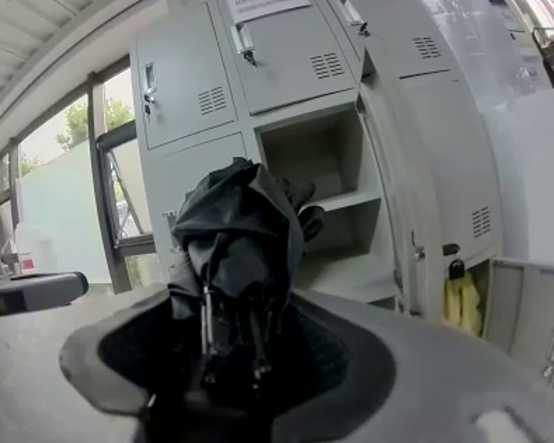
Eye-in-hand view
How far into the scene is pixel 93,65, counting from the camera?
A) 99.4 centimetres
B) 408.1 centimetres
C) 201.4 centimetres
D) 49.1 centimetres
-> A)
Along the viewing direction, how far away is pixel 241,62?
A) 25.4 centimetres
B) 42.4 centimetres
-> B)
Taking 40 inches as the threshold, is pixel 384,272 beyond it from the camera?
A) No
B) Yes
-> A)
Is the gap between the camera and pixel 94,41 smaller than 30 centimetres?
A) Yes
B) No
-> B)
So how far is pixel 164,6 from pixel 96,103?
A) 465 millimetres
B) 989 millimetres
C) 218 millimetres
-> B)
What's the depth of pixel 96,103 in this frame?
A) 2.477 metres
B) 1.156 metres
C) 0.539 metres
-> B)
